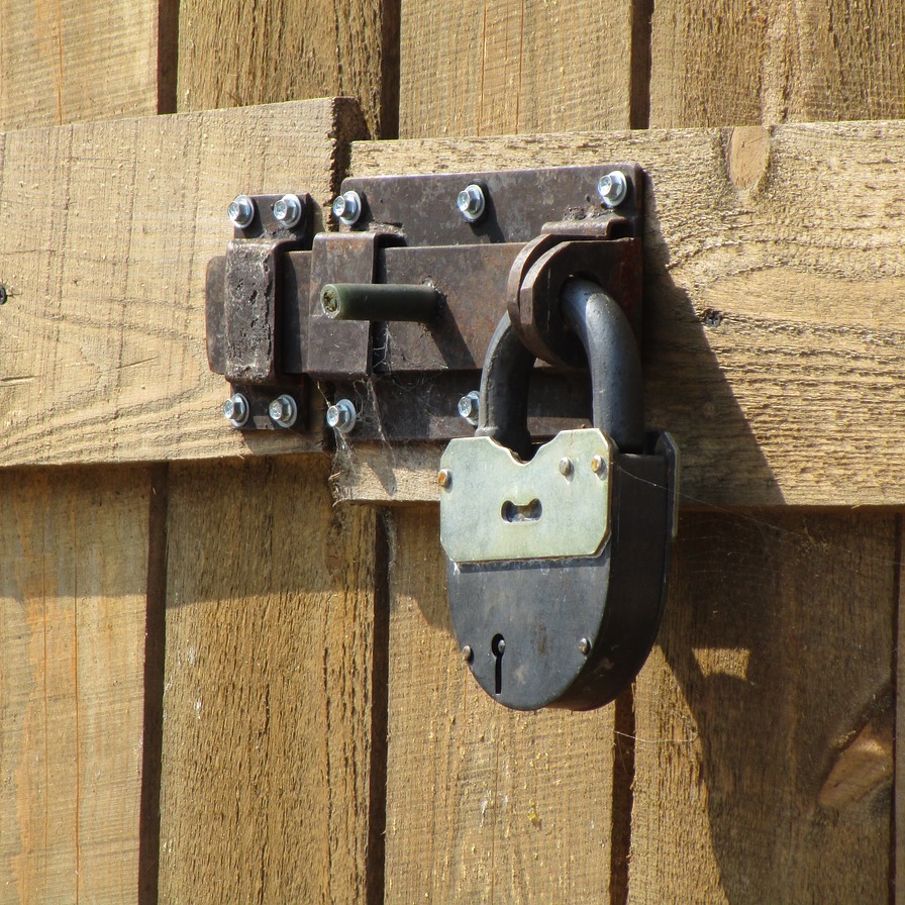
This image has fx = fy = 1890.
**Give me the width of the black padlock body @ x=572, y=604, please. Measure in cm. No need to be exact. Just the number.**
7

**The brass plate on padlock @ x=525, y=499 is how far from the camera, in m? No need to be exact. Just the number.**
0.61

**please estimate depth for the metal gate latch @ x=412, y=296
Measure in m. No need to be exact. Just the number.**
0.66

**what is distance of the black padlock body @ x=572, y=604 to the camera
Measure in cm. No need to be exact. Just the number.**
60

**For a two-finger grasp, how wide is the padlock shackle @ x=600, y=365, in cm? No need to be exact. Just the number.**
6

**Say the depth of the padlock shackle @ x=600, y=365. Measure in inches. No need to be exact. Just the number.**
24

